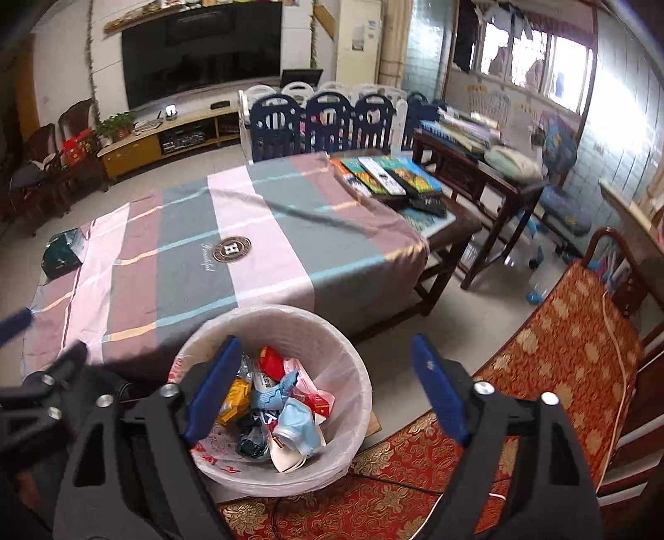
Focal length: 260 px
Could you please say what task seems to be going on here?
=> Handling rubbish at a bin
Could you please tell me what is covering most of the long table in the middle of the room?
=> A striped tablecloth
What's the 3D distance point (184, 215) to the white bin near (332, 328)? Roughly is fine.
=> The straight-line distance between point (184, 215) and the white bin near (332, 328) is 479 mm.
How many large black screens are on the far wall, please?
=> One
